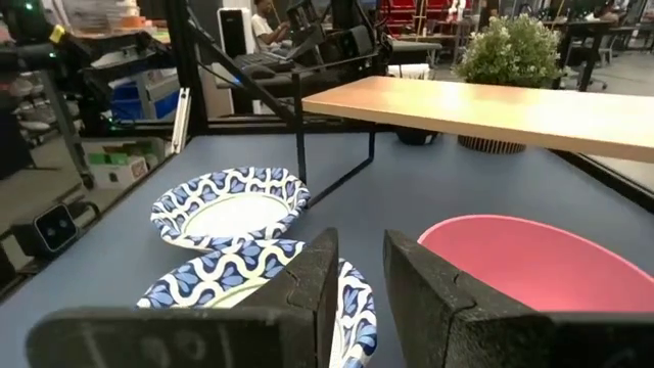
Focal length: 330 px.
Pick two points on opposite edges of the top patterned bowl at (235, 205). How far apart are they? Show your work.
Real span ≈ 17.4 cm
Edge pixels: (159, 233), (304, 184)
Span in pixels = √((304 − 159)² + (233 − 184)²) = 153 px
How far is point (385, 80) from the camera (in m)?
0.500
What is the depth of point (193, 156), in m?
0.633
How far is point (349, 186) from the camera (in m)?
0.512
